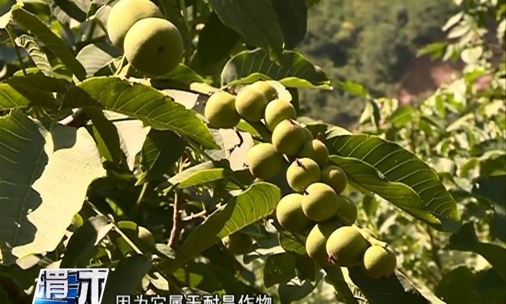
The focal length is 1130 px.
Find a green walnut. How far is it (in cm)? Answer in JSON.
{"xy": [153, 46], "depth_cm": 83.0}
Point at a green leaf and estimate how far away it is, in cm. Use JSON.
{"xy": [139, 106], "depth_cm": 85.0}
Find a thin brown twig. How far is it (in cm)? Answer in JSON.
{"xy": [176, 213], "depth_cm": 109.4}
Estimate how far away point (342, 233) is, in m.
0.798
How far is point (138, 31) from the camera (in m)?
0.835
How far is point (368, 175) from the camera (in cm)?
88.3
